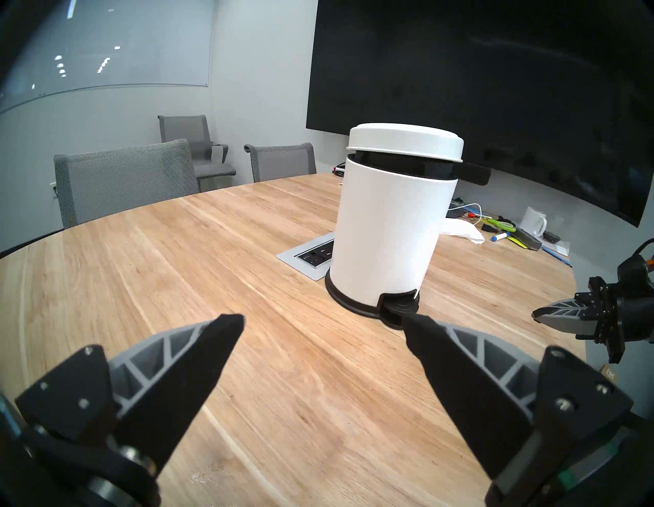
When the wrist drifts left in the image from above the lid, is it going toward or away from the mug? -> away from
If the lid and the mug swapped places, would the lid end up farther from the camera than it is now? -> yes
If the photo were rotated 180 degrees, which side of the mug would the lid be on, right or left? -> right
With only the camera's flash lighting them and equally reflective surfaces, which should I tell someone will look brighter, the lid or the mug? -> the lid
